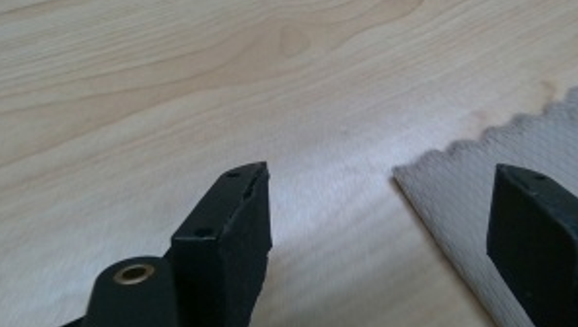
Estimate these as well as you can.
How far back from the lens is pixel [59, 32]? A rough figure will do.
0.16 m
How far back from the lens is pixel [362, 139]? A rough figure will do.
0.14 m
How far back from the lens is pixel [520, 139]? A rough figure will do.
0.14 m
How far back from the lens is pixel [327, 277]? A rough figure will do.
0.12 m
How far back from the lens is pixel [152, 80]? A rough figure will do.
0.15 m
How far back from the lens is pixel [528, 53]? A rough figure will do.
0.16 m
